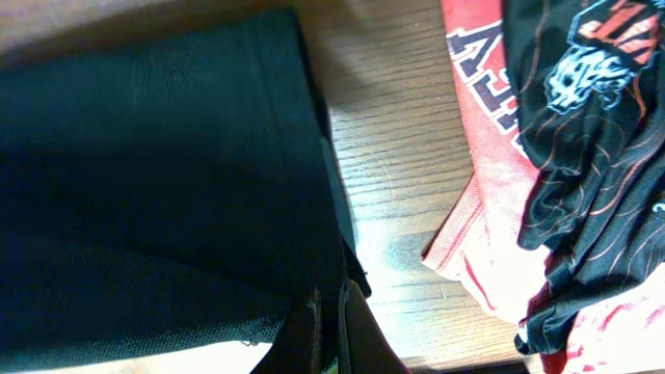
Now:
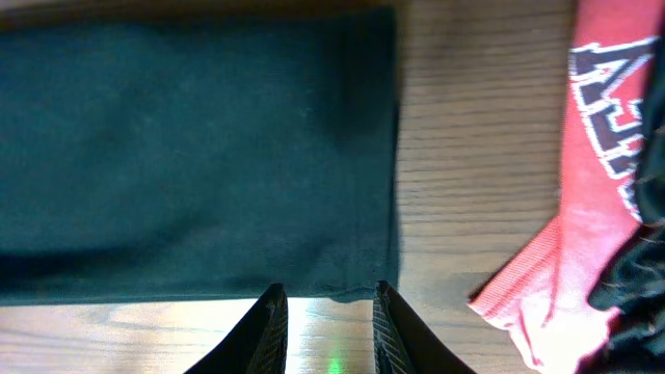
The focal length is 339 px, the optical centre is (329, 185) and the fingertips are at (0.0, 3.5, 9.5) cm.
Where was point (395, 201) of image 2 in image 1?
[338, 176]
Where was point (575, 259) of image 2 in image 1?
[496, 207]
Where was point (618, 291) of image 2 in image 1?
[537, 230]
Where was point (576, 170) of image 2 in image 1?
[476, 131]
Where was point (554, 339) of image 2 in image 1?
[501, 282]
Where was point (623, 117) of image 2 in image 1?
[498, 83]
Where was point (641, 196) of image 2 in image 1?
[526, 145]
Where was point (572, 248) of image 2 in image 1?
[491, 198]
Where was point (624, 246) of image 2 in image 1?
[533, 190]
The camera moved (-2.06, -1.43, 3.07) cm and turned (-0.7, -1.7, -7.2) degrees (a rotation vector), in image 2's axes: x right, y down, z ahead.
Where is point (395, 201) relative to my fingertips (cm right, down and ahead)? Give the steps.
Same point in image 1: (338, 176)
Lens distortion: small
Corrected for the turn = (338, 176) rotated by (0.7, 1.7, 7.2) degrees = (349, 174)
Shift in x = 349 - 395 = -46 px
Pixels from centre = 349 - 329 = 20 px
Depth = (focal length * move right - pixels from centre * move ahead) / shift = (339 * (-2.06) - 20 * 3.07) / (-46) = (-698.34 - 61.4) / (-46) = -759.74 / (-46) = 16.5 cm
Right of the camera = (x - centre x) * depth / focal length = (395 - 329) * 16.5 / 339 = 3.2 cm
Down from the camera = (y - centre y) * depth / focal length = (201 - 185) * 16.5 / 339 = 0.8 cm
From the fingertips = (right, down, depth) - fingertips = (3.2, 0.8, 16.5) - (0.0, 3.5, 9.5) = (3.2, -2.7, 7.0) cm
Between the fingers? no
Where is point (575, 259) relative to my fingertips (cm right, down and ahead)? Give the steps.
Same point in image 1: (496, 207)
Lens distortion: small
Corrected for the turn = (496, 207) rotated by (0.7, 1.7, 7.2) degrees = (505, 225)
Shift in x = 505 - 575 = -70 px
Pixels from centre = 505 - 329 = 176 px
Depth = (focal length * move right - pixels from centre * move ahead) / shift = (339 * (-2.06) - 176 * 3.07) / (-70) = (-698.34 - 540.32) / (-70) = -1238.66 / (-70) = 17.7 cm
Right of the camera ≈ 13.0 cm
Down from the camera ≈ 3.9 cm
From the fingertips = (right, down, depth) - fingertips = (13.0, 3.9, 17.7) - (0.0, 3.5, 9.5) = (13.0, 0.4, 8.2) cm
Between the fingers? no
